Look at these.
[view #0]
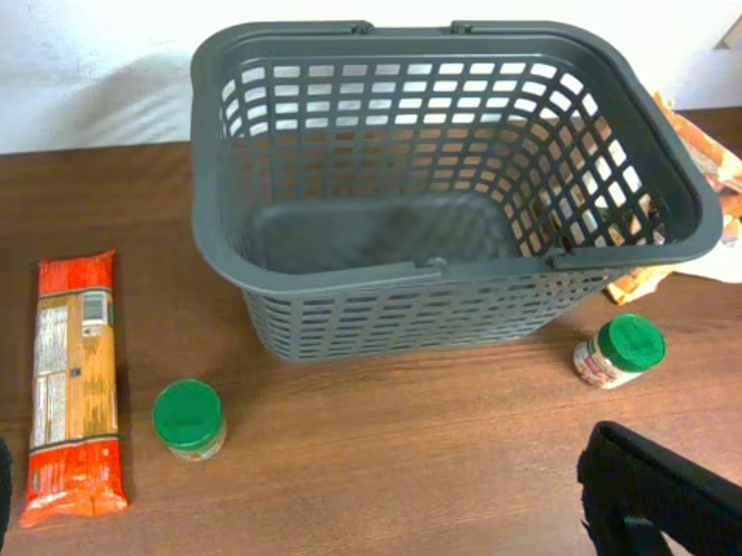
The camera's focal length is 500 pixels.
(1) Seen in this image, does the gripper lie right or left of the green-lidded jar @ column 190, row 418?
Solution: Right
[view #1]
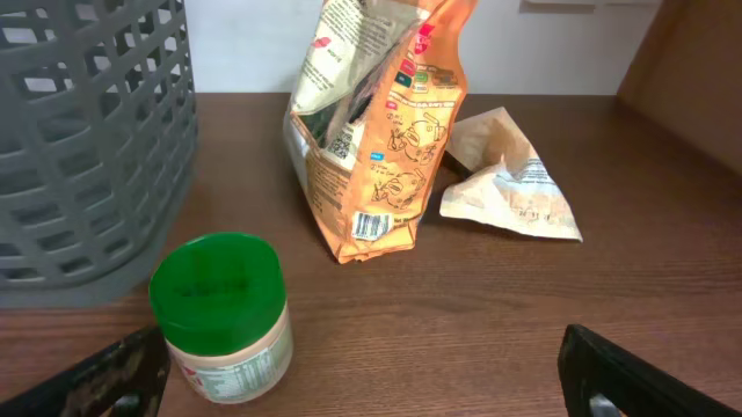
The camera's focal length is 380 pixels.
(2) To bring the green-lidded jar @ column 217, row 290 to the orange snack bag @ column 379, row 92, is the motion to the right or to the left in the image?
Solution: Right
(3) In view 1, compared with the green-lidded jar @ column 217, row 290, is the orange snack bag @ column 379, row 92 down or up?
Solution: Up
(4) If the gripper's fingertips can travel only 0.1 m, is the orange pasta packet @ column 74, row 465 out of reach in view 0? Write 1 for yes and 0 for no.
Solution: 0
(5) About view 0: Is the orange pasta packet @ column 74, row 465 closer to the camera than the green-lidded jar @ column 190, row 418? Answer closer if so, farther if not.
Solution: Closer
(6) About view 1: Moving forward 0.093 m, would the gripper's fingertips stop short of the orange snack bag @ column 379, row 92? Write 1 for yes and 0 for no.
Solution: 1
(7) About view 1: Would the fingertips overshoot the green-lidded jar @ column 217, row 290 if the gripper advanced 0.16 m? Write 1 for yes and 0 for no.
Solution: 1
